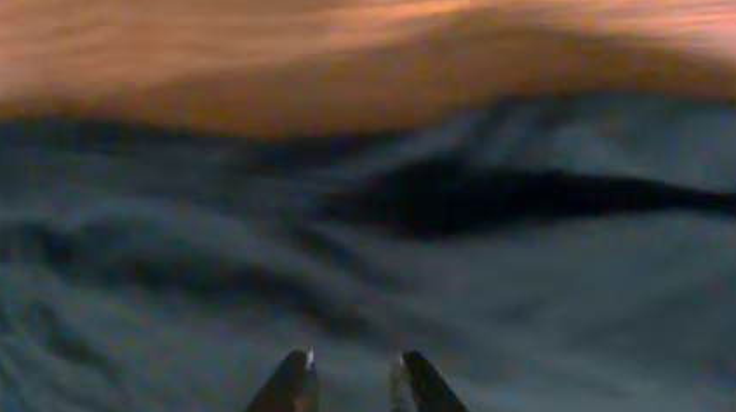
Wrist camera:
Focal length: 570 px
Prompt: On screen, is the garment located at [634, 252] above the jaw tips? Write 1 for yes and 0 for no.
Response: 1

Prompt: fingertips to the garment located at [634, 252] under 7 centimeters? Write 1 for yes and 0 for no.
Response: 0

